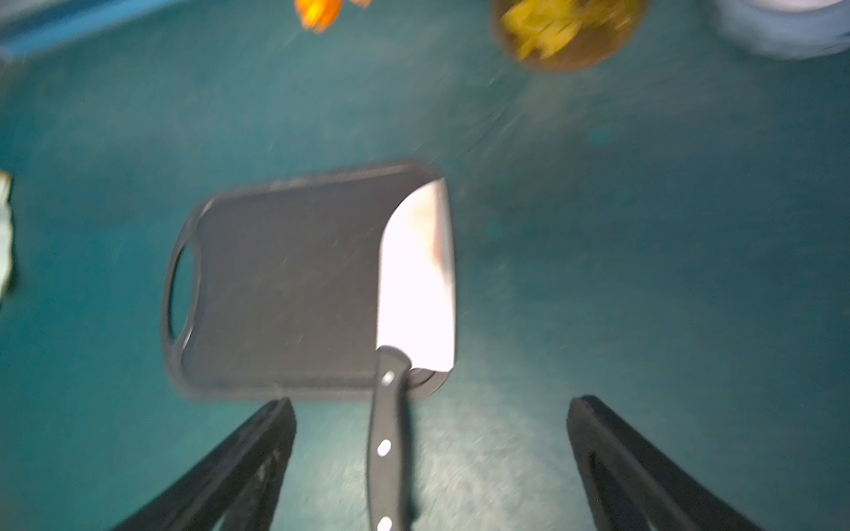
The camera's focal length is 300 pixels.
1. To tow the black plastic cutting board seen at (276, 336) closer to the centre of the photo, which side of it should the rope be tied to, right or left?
Right
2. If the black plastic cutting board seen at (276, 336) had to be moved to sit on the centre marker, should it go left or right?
Right
